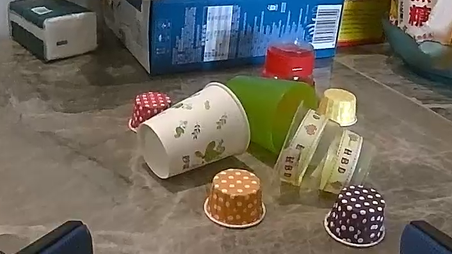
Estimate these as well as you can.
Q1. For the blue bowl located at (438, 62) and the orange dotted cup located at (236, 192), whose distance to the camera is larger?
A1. The blue bowl sits farther back.

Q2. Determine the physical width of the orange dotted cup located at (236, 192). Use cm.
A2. Probably around 4.4 cm.

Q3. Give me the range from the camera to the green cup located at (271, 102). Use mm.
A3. Depth: 442 mm.

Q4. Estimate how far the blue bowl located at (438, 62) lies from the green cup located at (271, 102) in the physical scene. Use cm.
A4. It's about 34.9 cm.

